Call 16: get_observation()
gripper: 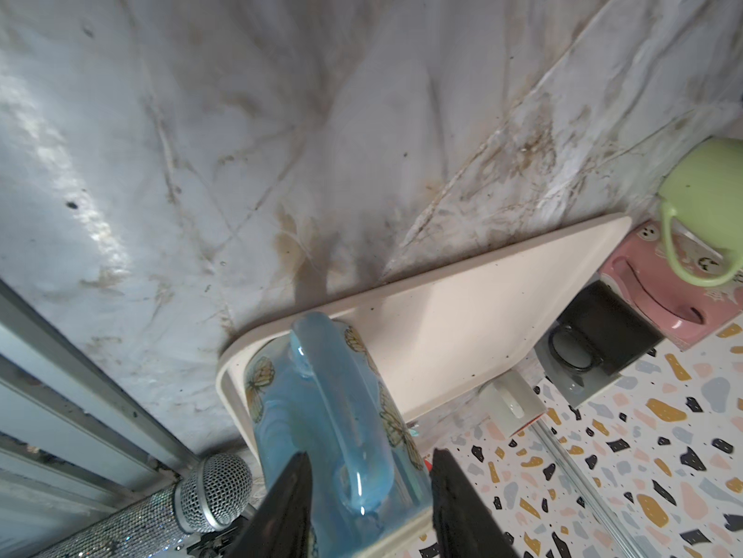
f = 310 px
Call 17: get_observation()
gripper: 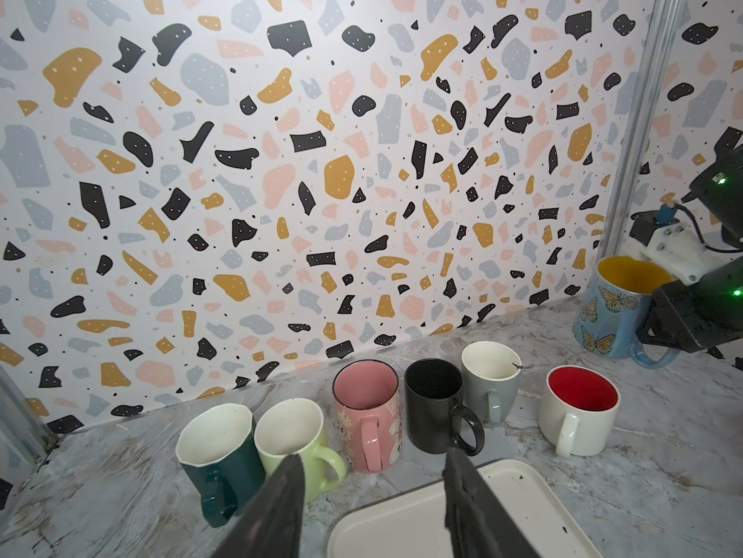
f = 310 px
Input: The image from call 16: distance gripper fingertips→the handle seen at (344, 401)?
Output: Around 36 mm
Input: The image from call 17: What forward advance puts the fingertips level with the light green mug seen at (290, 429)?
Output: Around 239 mm
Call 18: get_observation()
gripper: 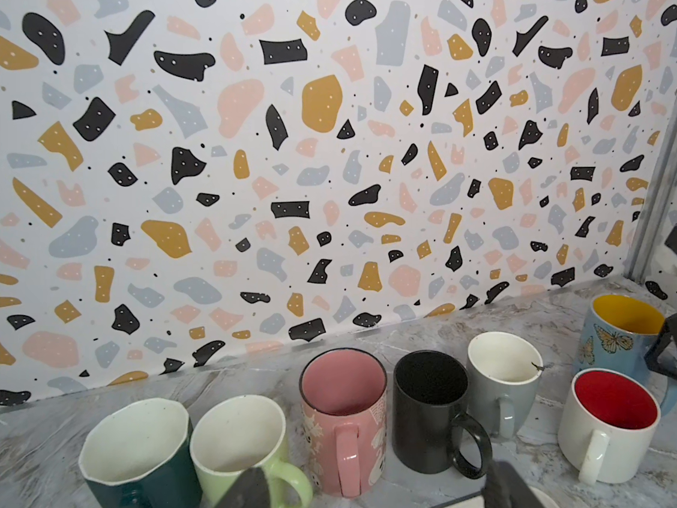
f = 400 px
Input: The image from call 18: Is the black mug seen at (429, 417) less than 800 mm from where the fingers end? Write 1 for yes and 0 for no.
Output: 1
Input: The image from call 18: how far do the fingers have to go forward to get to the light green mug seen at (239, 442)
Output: Around 227 mm
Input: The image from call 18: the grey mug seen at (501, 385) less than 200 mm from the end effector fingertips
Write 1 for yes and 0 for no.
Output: 0
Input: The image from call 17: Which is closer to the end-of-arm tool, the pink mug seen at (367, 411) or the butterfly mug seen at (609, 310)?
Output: The pink mug
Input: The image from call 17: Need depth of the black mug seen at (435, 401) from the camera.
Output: Around 405 mm
